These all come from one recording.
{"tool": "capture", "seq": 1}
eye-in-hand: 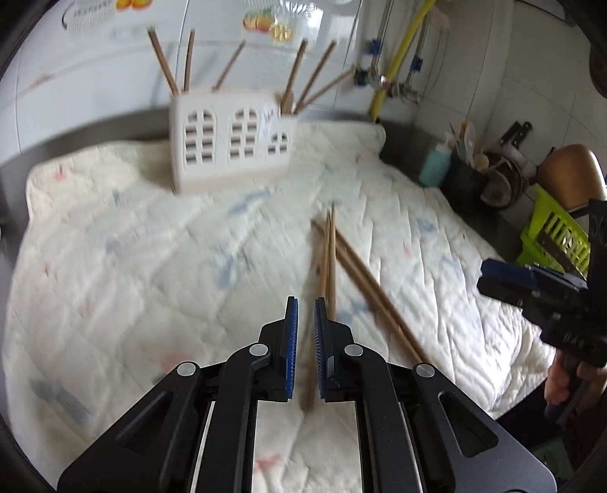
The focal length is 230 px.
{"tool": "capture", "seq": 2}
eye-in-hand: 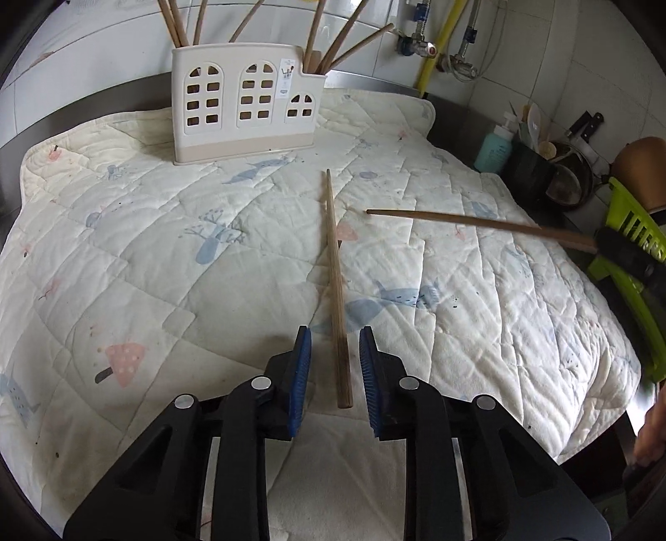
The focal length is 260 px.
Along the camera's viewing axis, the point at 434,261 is 200 mm out.
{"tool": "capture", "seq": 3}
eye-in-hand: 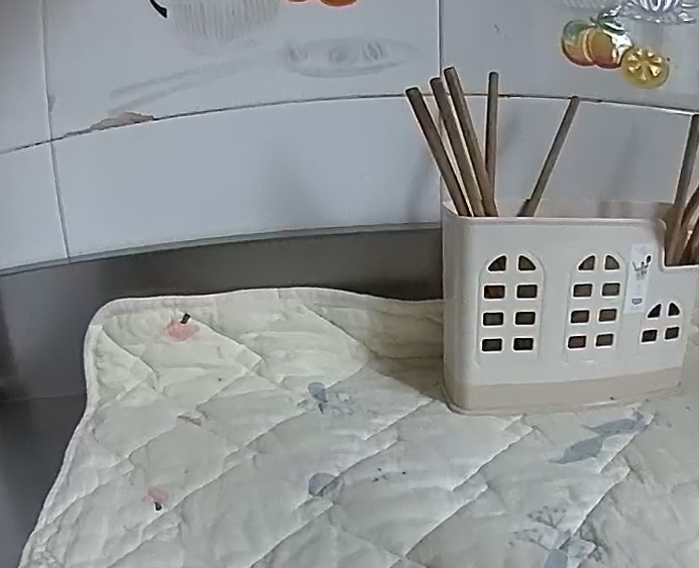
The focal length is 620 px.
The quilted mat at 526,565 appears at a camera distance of 277 mm.
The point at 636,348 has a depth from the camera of 420 mm.
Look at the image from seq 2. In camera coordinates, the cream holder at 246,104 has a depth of 233 mm.
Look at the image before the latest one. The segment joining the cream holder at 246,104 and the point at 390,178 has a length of 195 mm.
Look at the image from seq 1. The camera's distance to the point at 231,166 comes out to 305 mm.
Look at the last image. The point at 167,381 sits 494 mm from the camera.
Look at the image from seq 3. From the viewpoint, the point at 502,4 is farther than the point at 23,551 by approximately 144 mm.
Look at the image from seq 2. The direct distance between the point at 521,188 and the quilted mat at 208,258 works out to 557 mm.
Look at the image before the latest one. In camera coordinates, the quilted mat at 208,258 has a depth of 157 mm.
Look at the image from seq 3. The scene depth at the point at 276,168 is 502 mm.
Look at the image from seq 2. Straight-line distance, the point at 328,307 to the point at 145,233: 154 mm.
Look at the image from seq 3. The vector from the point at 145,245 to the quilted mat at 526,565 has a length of 400 mm.
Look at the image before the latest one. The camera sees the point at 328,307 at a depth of 150 mm.
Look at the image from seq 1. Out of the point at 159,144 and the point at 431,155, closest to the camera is the point at 159,144.
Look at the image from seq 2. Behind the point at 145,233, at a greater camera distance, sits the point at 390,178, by 139 mm.
